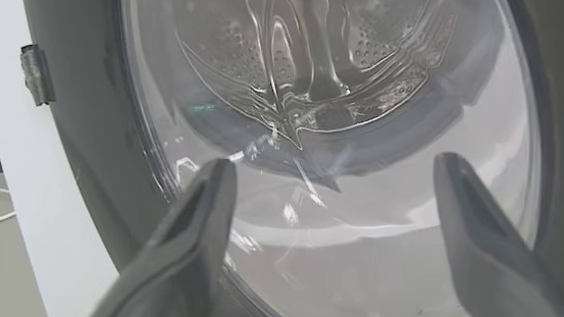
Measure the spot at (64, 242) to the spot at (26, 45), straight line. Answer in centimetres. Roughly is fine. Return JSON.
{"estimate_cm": 21}
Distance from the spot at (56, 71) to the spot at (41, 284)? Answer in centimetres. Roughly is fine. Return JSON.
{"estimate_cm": 28}
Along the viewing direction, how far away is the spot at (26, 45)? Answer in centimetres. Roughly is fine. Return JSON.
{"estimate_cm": 42}
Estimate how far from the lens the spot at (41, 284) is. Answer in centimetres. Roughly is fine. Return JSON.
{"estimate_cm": 57}
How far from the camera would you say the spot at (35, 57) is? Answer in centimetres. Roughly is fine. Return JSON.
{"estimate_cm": 41}
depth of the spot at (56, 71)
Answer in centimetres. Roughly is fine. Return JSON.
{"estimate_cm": 38}
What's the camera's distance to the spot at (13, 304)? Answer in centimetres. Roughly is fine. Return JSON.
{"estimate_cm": 84}
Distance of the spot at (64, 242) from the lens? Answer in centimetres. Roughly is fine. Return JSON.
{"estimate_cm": 54}
